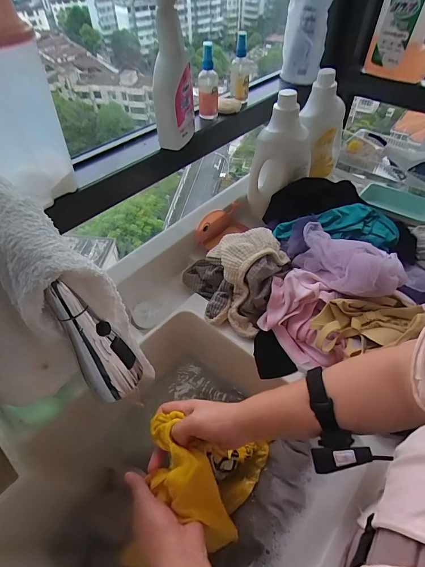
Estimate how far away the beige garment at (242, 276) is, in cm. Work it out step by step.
Edges: (261, 227), (216, 325)
True size ≈ 21.8 cm
Size in pixels = √((261 - 216)² + (325 - 227)²) = 108 px
Focal length ≈ 320 px
Distance from the camera = focal length × true size / size in pixels = 320 × 21.8 / 108 = 64.6 cm
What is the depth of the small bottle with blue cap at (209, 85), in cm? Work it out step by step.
Edges: (208, 40), (208, 120)
True size ≈ 16.4 cm
Size in pixels = 120 - 40 = 80 px
Distance from the camera = focal length × true size / size in pixels = 320 × 16.4 / 80 = 65.6 cm
